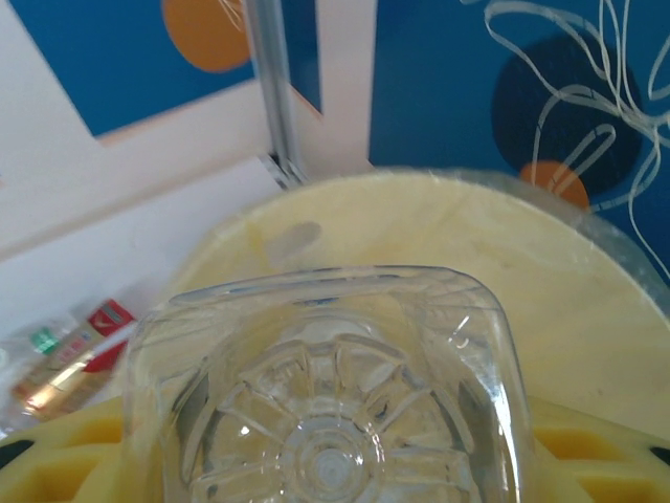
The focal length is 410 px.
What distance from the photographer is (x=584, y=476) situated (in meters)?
0.06

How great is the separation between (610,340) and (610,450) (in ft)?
0.64

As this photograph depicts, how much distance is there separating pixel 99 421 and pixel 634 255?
29.1cm

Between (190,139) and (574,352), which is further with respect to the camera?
(190,139)

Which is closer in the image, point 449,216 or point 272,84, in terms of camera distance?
point 449,216

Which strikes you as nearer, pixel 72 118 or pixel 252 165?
pixel 72 118

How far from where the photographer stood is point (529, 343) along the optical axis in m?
0.29

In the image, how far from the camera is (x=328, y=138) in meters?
0.60

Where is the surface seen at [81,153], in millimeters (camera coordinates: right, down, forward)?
(-351, -136, 568)

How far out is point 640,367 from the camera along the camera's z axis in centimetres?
21.1

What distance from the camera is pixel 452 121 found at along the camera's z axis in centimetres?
35.1

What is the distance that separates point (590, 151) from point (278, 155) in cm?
56.3

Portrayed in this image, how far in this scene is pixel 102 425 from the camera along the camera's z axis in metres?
0.07

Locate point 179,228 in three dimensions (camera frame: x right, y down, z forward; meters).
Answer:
(-0.235, -0.035, 0.630)

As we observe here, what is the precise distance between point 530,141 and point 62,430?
311mm

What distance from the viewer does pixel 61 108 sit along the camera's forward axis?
51.5 centimetres

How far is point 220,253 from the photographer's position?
0.24 metres

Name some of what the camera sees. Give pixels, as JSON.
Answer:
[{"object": "clear bottle", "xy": [325, 409]}]
